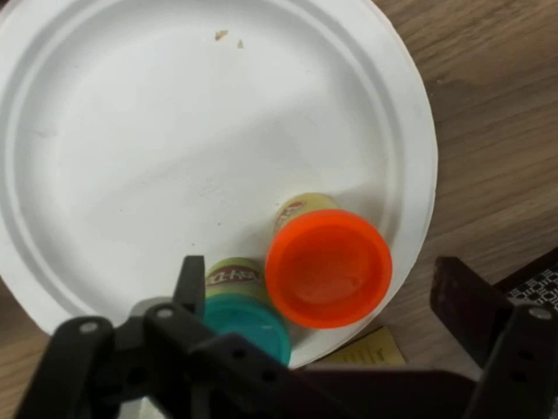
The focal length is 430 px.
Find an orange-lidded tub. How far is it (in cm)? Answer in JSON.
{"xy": [328, 269], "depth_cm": 17.2}
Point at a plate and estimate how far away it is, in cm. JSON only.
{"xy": [191, 134], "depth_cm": 20.6}
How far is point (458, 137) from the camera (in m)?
0.206
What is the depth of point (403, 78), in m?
0.179
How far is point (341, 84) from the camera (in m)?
0.191
